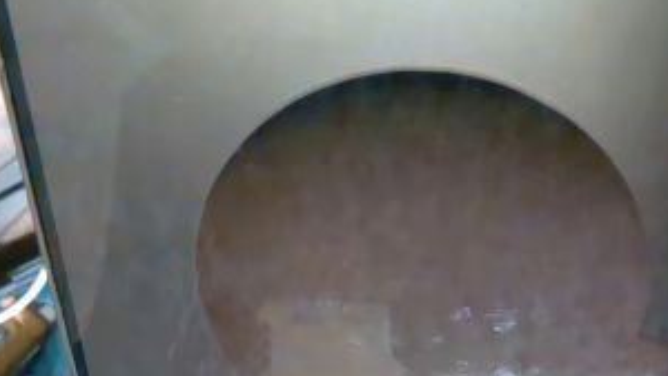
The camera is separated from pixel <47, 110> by 72 mm.
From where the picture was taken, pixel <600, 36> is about 62 mm away.
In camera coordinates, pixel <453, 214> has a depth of 71 mm.
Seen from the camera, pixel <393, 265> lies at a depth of 75 mm.
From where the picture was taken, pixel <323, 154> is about 71 mm away.
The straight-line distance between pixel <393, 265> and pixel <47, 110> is 37 mm.
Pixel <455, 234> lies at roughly 72 mm from the camera.
